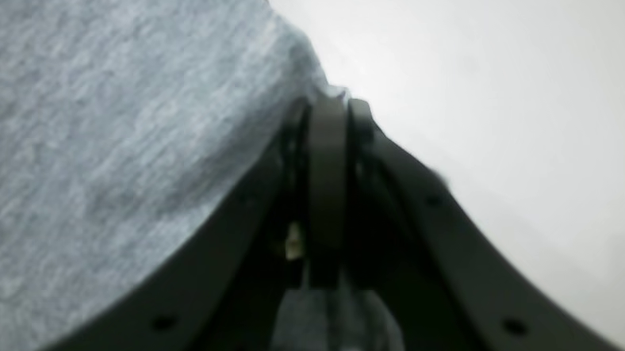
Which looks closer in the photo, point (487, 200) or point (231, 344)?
point (231, 344)

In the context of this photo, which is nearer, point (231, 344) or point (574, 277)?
point (231, 344)

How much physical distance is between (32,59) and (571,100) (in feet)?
0.468

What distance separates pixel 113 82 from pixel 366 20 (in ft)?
0.228

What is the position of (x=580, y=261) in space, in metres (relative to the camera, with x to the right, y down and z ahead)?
(0.070, 0.023, 0.109)

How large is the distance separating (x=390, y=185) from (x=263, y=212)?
0.026 m

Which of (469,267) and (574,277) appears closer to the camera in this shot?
(469,267)

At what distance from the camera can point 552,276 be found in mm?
110

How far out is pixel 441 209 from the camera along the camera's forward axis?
0.077 meters

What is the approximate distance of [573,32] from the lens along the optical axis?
0.109 m

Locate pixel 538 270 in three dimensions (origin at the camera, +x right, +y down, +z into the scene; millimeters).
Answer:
(59, 25, 111)

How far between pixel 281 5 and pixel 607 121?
0.301 ft

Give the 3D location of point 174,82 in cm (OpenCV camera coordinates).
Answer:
(-3.6, -2.5, 11.7)

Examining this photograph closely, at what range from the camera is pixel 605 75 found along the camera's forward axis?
0.108m

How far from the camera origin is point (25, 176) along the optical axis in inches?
4.73

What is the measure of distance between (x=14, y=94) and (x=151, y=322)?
0.094 meters

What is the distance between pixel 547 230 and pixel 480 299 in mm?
64

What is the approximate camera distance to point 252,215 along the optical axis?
0.260ft

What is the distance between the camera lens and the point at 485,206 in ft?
0.370

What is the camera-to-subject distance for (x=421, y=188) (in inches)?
3.26

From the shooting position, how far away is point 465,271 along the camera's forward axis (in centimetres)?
6.4
